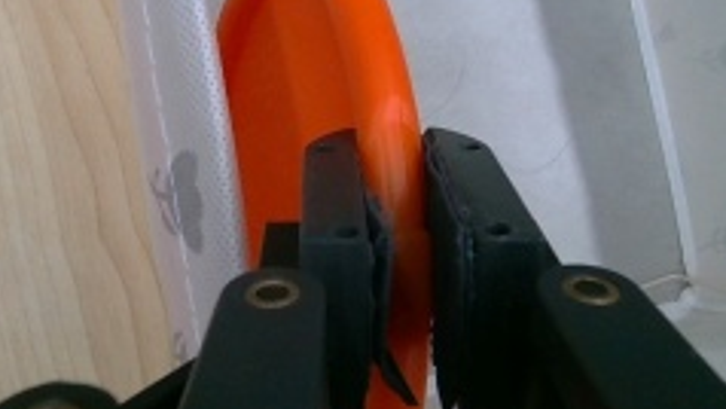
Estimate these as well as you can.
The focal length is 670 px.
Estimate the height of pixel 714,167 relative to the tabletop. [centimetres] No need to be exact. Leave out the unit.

3

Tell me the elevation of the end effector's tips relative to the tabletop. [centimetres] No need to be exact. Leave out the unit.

20

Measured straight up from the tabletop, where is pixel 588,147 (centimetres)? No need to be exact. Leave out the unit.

0

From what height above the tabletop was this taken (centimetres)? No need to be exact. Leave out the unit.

30

